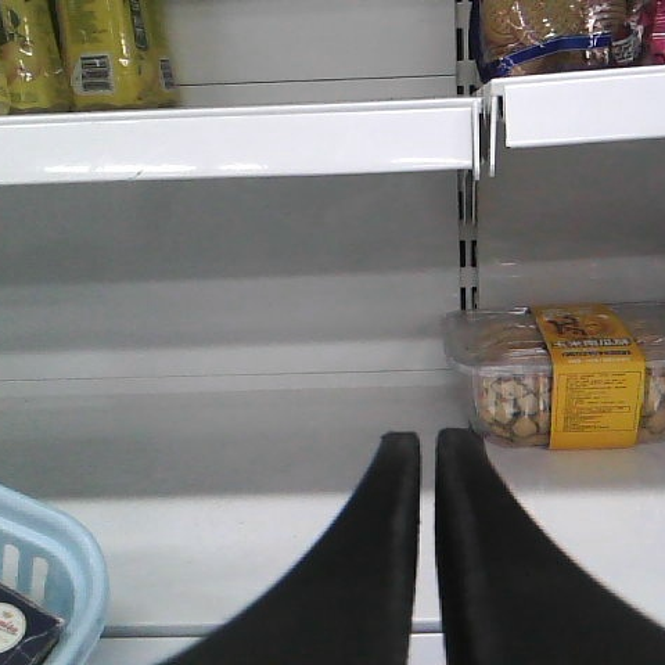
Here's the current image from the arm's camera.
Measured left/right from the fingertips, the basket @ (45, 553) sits 198 millimeters left.
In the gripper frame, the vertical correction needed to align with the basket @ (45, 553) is 179 millimeters down.
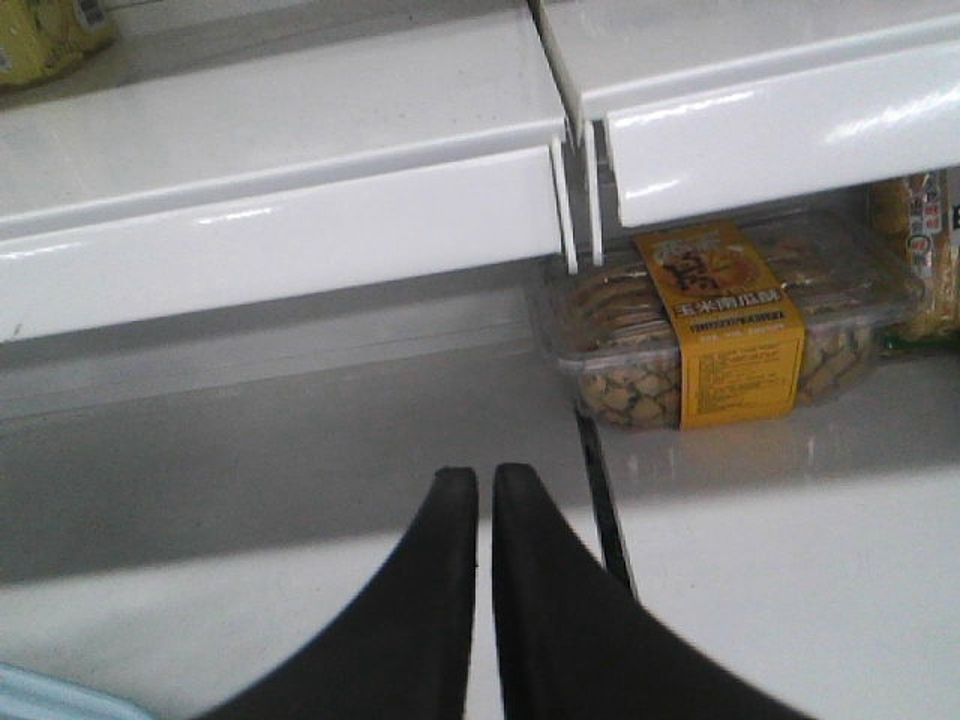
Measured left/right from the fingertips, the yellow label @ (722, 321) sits 153 millimeters right.
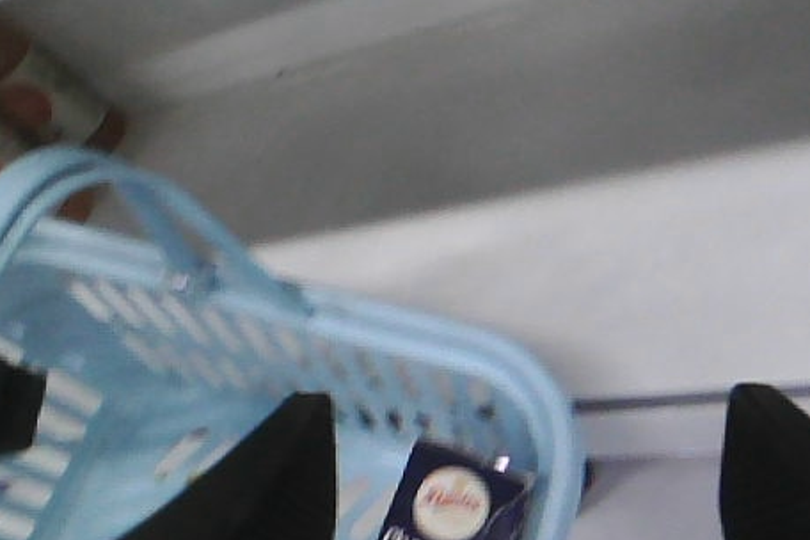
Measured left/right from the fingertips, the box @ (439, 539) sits 24 millimeters left.
